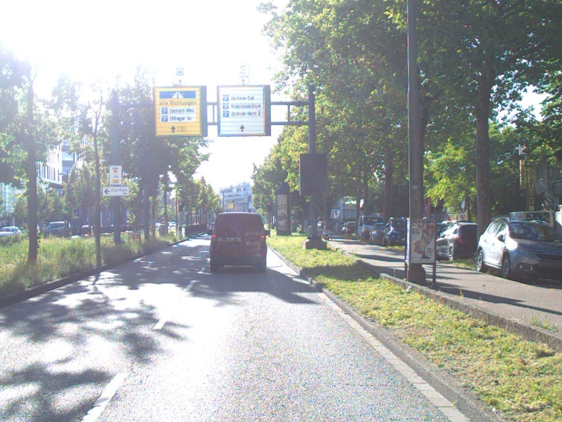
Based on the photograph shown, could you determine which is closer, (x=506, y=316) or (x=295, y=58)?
(x=506, y=316)

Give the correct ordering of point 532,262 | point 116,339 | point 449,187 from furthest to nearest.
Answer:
point 449,187, point 532,262, point 116,339

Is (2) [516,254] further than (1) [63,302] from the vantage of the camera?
Yes

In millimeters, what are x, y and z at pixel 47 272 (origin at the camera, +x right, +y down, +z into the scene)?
(-5508, 1389, 17435)

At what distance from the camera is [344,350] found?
29.9ft

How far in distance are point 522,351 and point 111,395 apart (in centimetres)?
433

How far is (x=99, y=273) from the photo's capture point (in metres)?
22.3

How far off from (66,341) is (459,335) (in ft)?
16.4

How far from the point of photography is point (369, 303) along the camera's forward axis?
42.1ft

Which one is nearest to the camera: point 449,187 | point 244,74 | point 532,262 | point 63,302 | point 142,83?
point 63,302

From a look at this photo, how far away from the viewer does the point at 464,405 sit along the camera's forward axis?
6.25 m

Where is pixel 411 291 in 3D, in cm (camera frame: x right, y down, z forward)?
(240, 141, 1377)

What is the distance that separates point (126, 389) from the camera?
6.80m

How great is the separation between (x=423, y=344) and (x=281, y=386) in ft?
7.31

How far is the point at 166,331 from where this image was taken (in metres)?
10.5

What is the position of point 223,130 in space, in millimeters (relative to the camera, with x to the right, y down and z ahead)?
(-2707, -3621, 35179)

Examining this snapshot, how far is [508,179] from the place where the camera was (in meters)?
66.6

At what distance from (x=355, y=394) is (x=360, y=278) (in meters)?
11.8

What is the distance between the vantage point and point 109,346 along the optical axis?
9.29 meters

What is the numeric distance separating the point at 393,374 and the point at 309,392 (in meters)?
1.25

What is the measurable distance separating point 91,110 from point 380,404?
26.9 m

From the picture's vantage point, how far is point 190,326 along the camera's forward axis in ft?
36.1
